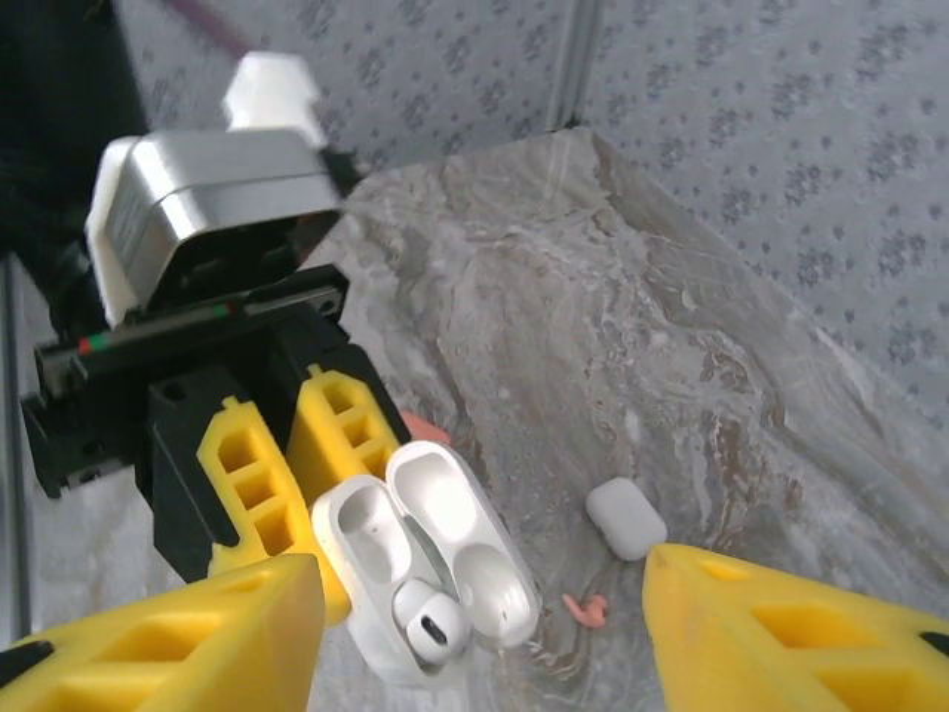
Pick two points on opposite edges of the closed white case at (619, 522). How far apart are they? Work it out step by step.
Real span ~ 4.2 cm
Opposite edges: (603, 535), (647, 502)
Apparent span = sqrt((647 - 603)**2 + (535 - 502)**2) = 55 px
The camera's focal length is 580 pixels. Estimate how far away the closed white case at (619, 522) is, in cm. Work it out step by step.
Depth = focal length * real span / apparent span = 580 * 4.2 / 55 = 44.3 cm
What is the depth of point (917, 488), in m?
0.478
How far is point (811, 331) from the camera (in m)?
0.588
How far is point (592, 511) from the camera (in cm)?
43.5
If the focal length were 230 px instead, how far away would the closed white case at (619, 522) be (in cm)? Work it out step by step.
Depth = focal length * real span / apparent span = 230 * 4.2 / 55 = 17.6 cm
